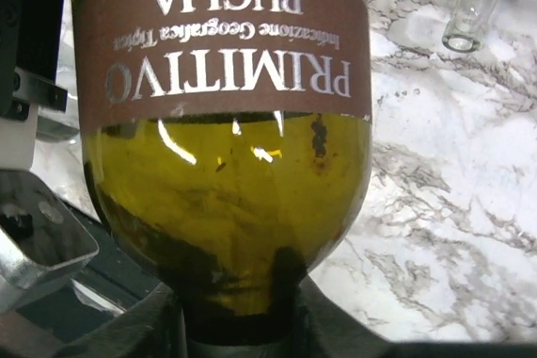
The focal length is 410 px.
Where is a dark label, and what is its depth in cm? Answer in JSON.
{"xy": [187, 51], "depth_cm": 7.8}
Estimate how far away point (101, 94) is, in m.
0.09
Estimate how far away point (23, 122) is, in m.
0.14
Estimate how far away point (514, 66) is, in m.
0.39
